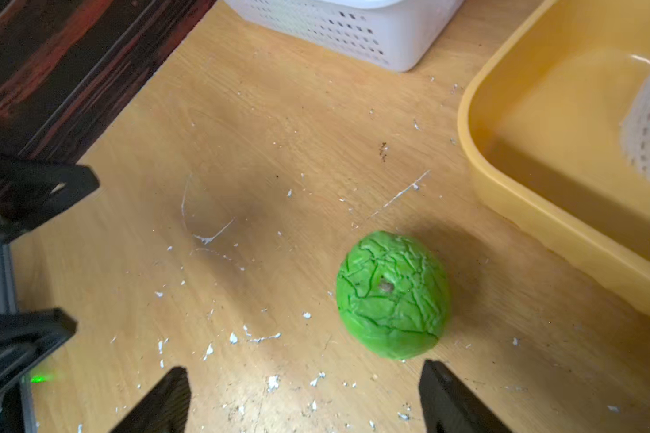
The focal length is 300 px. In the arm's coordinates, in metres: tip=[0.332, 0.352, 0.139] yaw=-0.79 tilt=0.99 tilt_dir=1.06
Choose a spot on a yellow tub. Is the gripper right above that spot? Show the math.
Yellow tub: at (549, 97)
Where the gripper would land: (375, 375)
Offset right in the image ≈ 0.146 m
Offset up in the image ≈ 0.170 m
Image right, in the arm's axes = (cos(yaw), sin(yaw)) = (cos(-0.79), sin(-0.79)) = (0.704, -0.710)
Image up, in the arm's axes = (-sin(yaw), cos(yaw)) = (0.710, 0.704)
Move = offset right × image right + offset up × image up = 0.146 × (0.704, -0.710) + 0.170 × (0.710, 0.704) = (0.223, 0.016) m
Goal = tip + move = (0.332, 0.352) + (0.223, 0.016) = (0.555, 0.368) m
Length of the move = √(0.223² + 0.016²) = 0.224 m
Lined up (within 0.02 m)? 0.224 ≥ 0.02, so no
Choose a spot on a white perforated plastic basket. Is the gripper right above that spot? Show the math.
White perforated plastic basket: at (381, 25)
Where the gripper would land: (375, 375)
Offset right in the image ≈ 0.041 m
Offset up in the image ≈ 0.217 m
Image right, in the arm's axes = (cos(yaw), sin(yaw)) = (cos(-0.79), sin(-0.79)) = (0.704, -0.710)
Image up, in the arm's axes = (-sin(yaw), cos(yaw)) = (0.710, 0.704)
Move = offset right × image right + offset up × image up = 0.041 × (0.704, -0.710) + 0.217 × (0.710, 0.704) = (0.183, 0.124) m
Goal = tip + move = (0.332, 0.352) + (0.183, 0.124) = (0.515, 0.476) m
Length of the move = √(0.183² + 0.124²) = 0.221 m
Lined up (within 0.02 m)? 0.221 ≥ 0.02, so no
